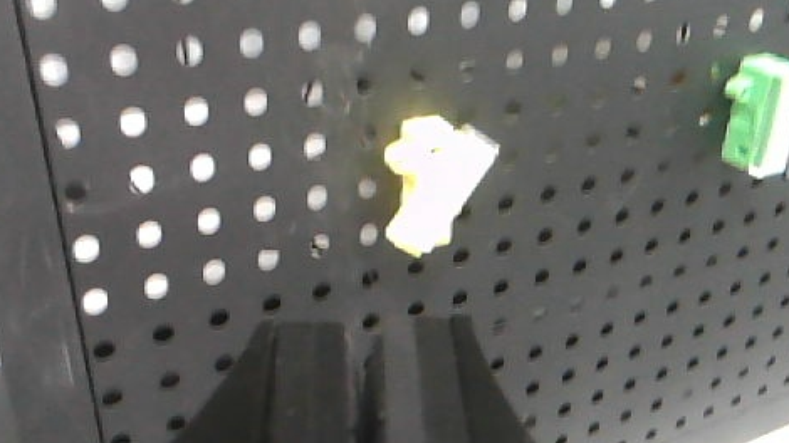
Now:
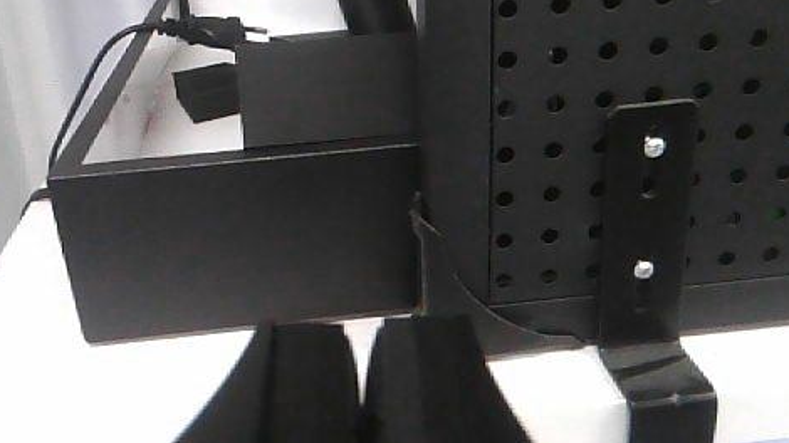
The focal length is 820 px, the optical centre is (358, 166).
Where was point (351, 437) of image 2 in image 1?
on the gripper
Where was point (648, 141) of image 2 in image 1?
out of view
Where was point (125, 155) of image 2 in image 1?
out of view
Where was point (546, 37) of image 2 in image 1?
[159, 414]
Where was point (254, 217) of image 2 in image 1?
out of view
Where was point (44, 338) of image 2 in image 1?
out of view
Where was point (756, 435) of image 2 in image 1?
out of view
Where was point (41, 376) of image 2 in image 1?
out of view
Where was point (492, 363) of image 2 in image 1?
out of view
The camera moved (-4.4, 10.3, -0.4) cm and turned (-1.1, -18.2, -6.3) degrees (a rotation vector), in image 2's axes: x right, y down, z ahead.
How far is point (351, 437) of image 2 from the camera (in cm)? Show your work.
Match in image 1: it moves with the camera, so can't triangulate
Depth by eye ≈ 8.5 cm
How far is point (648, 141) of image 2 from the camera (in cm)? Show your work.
Match in image 1: out of view, so can't triangulate
Depth by eye ≈ 26.2 cm
